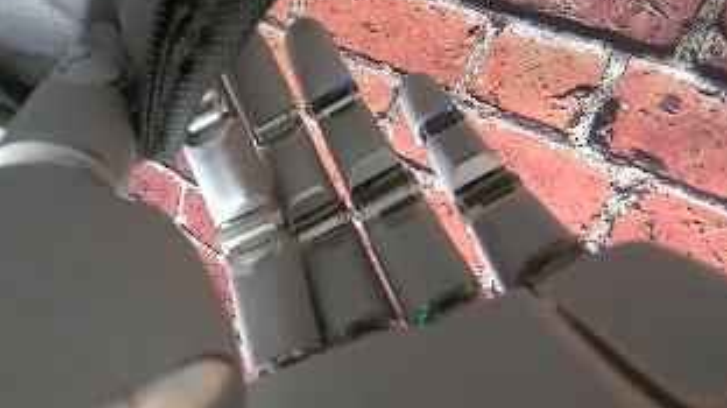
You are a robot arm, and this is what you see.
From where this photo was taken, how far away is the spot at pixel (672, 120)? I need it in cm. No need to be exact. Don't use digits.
thirty-nine centimetres
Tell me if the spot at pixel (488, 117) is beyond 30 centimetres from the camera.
yes
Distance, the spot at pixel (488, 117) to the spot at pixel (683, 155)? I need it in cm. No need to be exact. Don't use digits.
fourteen centimetres
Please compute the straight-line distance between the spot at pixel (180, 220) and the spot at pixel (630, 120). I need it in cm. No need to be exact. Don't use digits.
fifty-one centimetres
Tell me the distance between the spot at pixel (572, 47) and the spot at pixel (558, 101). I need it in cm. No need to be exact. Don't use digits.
four centimetres
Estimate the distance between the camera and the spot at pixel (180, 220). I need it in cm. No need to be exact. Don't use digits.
sixty-six centimetres
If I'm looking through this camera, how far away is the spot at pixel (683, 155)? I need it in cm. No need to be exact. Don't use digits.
thirty-nine centimetres
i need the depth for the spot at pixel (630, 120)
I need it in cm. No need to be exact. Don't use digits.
forty centimetres
